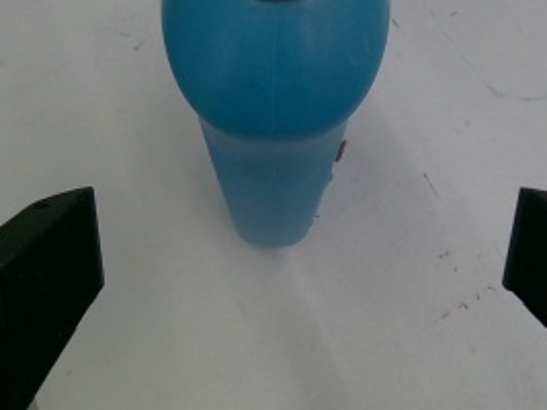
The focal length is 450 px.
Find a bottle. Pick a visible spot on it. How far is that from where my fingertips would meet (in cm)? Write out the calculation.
Where the fingertips would meet: pixel (296, 206), depth ≈ 11.2 cm
Bottle: pixel (275, 89), depth ≈ 9.1 cm
Ahead = object depth − fingertip depth = 9.1 − 11.2 = -2.1 cm
Right of the fingertips ≈ -0.6 cm
Down from the fingertips ≈ -2.5 cm
Distance = √(ahead² + right² + down²) = √((-2.1)² + (-0.6)² + (-2.5)²) = 3.3 cm
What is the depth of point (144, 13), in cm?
28.8
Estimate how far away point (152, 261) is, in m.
0.24
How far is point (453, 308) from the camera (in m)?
0.23
